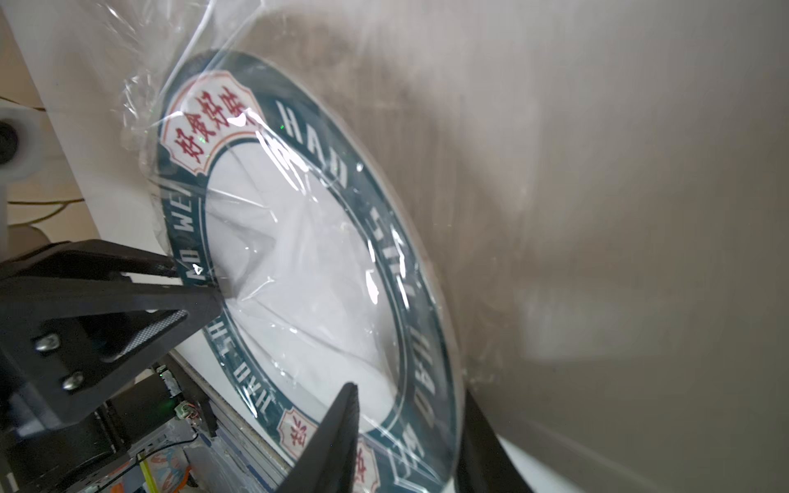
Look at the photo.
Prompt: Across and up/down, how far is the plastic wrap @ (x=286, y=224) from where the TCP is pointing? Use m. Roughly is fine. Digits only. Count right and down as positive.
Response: (-0.04, -0.05)

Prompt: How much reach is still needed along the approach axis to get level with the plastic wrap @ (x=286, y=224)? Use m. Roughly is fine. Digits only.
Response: 0.03

